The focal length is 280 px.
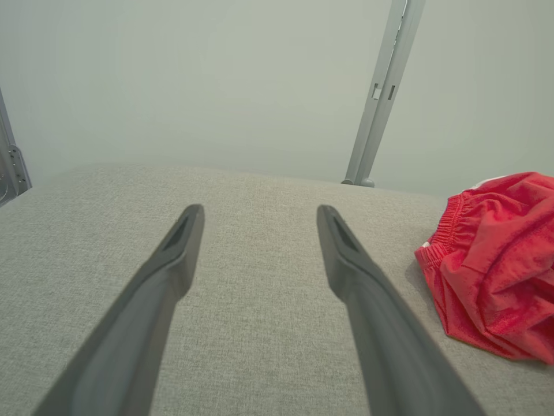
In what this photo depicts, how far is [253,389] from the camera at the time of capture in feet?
0.624

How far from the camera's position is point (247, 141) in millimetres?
767

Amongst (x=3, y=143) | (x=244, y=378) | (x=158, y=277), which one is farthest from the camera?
(x=3, y=143)

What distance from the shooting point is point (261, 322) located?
230 millimetres

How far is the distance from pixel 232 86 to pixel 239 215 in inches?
18.53

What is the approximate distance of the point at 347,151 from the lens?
797 mm

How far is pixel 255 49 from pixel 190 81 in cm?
17.9

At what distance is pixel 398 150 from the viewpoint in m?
0.809

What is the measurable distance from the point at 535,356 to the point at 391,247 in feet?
0.484

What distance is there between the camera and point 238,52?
65.3cm

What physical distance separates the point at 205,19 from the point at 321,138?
1.341 feet

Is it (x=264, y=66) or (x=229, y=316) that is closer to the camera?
(x=229, y=316)

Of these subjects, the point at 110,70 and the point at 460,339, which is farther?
the point at 110,70

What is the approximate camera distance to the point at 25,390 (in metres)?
0.164

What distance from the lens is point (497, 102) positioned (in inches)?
29.42

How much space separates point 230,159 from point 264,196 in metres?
0.422

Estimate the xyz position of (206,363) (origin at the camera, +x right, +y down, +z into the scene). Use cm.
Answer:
(-5.0, 11.1, 19.7)

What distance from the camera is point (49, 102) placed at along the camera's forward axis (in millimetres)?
680

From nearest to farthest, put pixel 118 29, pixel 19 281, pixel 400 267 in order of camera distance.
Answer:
pixel 19 281, pixel 400 267, pixel 118 29

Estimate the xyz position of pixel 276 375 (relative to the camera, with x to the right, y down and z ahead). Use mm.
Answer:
(0, 117, 199)

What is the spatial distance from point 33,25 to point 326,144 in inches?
31.17

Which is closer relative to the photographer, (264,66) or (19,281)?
(19,281)

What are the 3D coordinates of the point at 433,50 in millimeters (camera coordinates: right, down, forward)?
(374, -377, 681)
